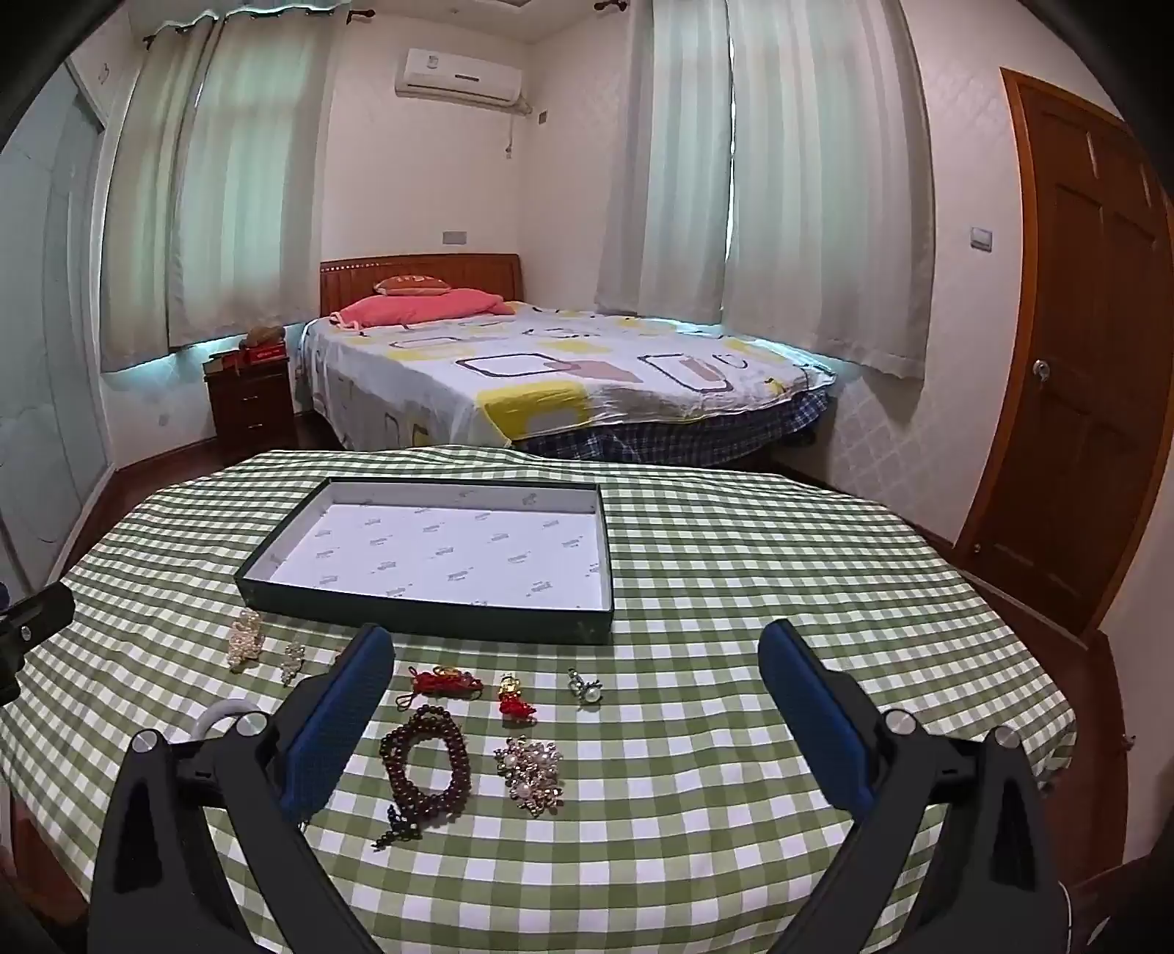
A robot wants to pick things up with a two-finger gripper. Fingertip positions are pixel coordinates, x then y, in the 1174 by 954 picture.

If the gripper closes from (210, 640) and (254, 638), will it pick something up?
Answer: No

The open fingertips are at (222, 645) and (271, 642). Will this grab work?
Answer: Yes

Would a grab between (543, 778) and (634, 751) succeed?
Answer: No

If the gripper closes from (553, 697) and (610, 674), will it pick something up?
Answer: Yes

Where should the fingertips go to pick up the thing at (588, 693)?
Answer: [[558, 699], [615, 681]]

